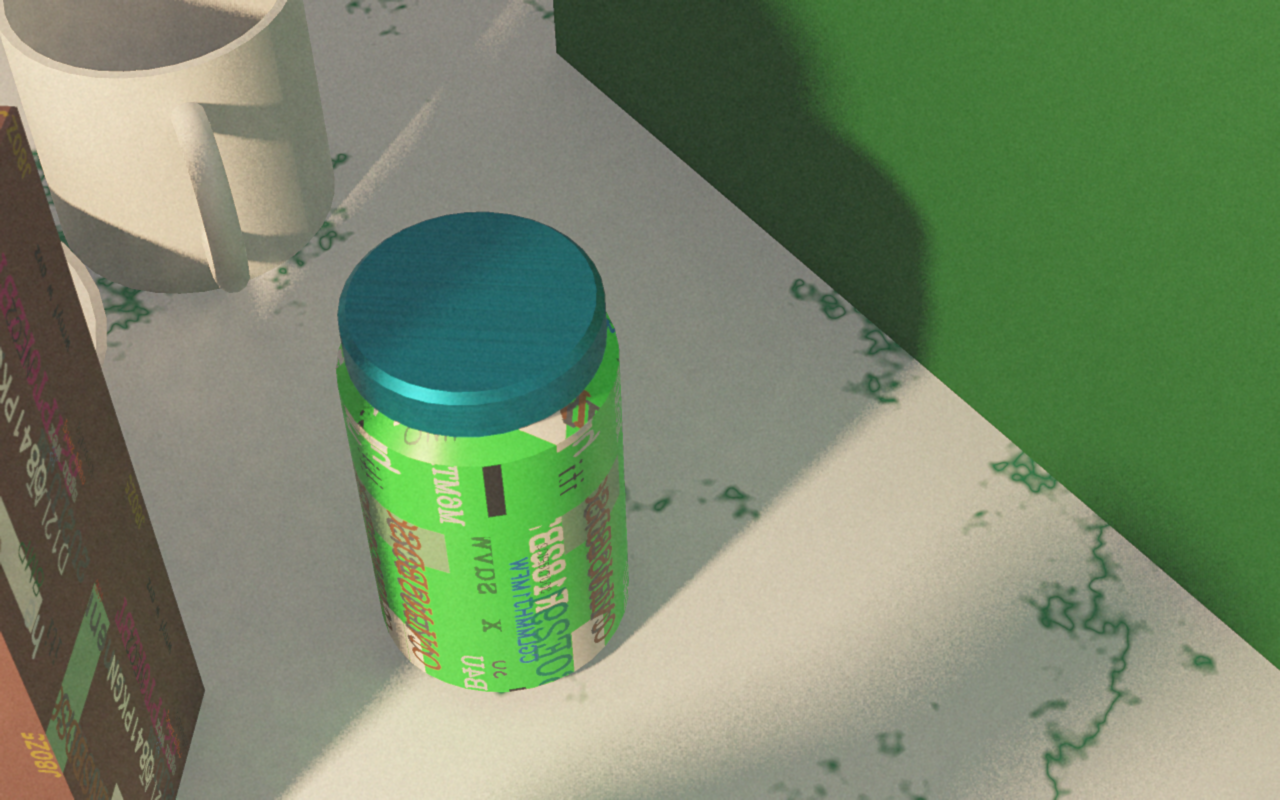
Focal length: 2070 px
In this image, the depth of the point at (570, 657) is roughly 21.0 inches.
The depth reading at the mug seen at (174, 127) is 23.0 inches.
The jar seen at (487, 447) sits 18.3 inches from the camera.
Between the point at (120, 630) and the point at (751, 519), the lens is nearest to the point at (120, 630).
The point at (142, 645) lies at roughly 19.2 inches from the camera.
